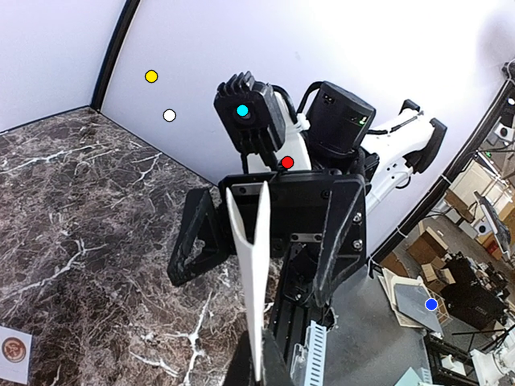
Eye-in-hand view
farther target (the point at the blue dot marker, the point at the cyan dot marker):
point at the blue dot marker
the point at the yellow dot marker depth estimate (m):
0.725
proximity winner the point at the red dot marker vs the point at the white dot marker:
point at the red dot marker
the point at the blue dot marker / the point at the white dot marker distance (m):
1.025
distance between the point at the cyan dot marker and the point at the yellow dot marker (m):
0.686
